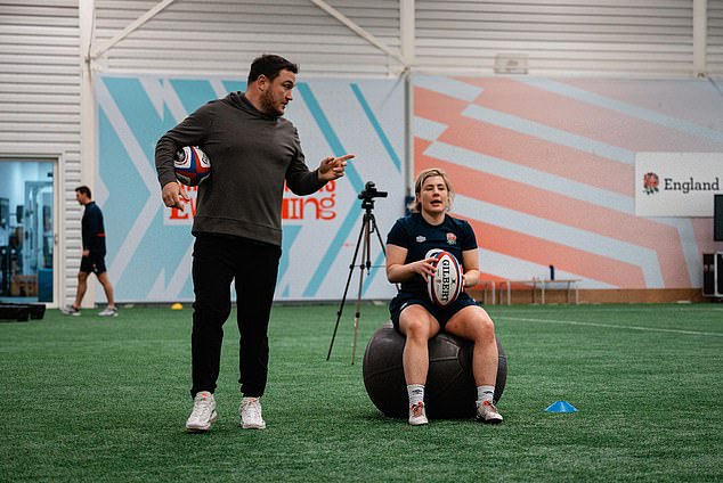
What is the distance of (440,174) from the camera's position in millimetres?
5727

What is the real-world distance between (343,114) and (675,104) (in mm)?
6494

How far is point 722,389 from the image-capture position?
6.73m

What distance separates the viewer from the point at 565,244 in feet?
67.6

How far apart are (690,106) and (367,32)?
6.46 metres

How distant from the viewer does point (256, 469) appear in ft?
13.5

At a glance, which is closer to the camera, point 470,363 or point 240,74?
point 470,363

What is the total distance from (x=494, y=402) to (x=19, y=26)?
15857 millimetres

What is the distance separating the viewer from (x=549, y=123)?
808 inches

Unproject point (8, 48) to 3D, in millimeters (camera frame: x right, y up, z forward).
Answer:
(-6191, 3391, 19047)

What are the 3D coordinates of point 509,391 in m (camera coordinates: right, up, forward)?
(0.92, -0.93, 6.77)

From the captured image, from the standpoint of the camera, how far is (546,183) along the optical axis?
67.3 feet

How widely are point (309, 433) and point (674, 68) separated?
1791 centimetres

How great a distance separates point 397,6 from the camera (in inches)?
797

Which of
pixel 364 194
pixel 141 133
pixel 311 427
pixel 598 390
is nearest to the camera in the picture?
pixel 311 427

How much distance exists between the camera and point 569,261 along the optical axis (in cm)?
2061

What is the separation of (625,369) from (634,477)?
425 centimetres

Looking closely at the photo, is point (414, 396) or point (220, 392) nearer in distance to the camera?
point (414, 396)

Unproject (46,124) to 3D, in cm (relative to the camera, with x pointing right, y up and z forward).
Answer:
(-556, 206, 1914)

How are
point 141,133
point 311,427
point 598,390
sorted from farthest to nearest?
point 141,133, point 598,390, point 311,427

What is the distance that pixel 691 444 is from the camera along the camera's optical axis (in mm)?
4637

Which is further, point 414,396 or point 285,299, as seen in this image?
point 285,299

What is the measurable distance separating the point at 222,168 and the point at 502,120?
15695mm
